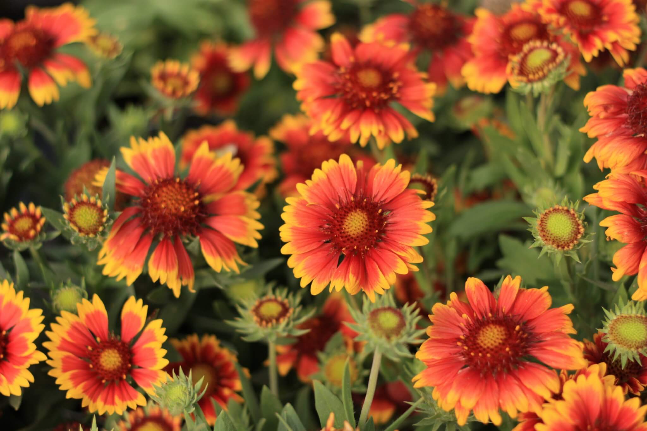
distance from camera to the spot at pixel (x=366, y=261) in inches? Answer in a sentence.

In camera coordinates, the spot at pixel (x=366, y=261) has a depth of 15.5in.

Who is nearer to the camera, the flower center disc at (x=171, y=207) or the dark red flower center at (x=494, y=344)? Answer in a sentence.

Between the flower center disc at (x=171, y=207) and the dark red flower center at (x=494, y=344), the one closer to the camera is the dark red flower center.

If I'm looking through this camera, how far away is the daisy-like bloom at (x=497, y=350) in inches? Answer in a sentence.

The daisy-like bloom at (x=497, y=350) appears at a camera distance of 14.4in.

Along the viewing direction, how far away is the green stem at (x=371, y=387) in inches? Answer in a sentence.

The green stem at (x=371, y=387) lies at roughly 15.3in from the camera.

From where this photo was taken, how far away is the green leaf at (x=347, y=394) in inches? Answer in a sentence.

Measured from the camera, the green leaf at (x=347, y=394) is 15.3in away.

